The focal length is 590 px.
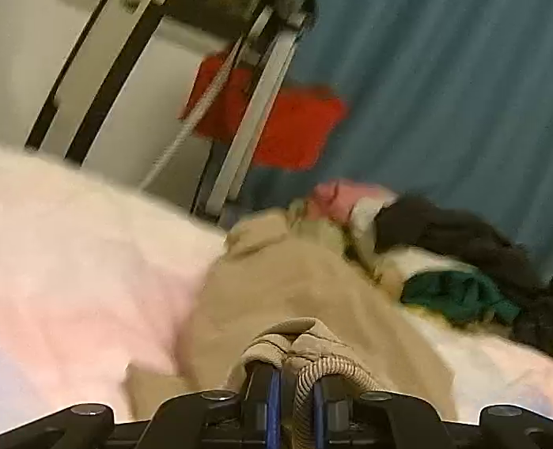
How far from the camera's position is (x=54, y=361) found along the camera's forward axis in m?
0.34

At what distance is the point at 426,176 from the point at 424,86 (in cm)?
27.5

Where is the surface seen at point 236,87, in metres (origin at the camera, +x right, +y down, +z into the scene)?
(-0.086, -0.289, 1.227)

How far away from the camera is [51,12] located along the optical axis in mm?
1678

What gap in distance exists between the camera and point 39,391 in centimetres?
30.9

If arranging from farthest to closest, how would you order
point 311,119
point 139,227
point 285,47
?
point 311,119 > point 285,47 > point 139,227

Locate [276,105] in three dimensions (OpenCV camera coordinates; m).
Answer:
(-0.001, -0.274, 1.347)

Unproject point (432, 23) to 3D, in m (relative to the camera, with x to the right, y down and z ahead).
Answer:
(0.455, -0.594, 1.632)

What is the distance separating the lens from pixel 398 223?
137.5 centimetres

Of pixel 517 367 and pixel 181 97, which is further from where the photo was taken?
pixel 181 97

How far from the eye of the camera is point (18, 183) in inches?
21.45

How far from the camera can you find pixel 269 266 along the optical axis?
1.479 feet

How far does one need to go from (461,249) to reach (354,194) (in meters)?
0.32

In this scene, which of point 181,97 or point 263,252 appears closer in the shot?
point 263,252

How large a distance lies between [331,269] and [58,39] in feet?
5.06

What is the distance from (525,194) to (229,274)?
159.0 centimetres

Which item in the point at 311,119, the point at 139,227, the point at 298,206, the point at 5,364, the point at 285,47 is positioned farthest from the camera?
the point at 298,206

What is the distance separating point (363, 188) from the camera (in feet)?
5.11

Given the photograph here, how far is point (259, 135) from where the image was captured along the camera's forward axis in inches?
51.06

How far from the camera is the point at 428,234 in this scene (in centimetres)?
136.9

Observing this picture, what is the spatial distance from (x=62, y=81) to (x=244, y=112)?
531mm

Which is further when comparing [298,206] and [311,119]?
[298,206]

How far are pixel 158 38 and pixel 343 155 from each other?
65.9 centimetres
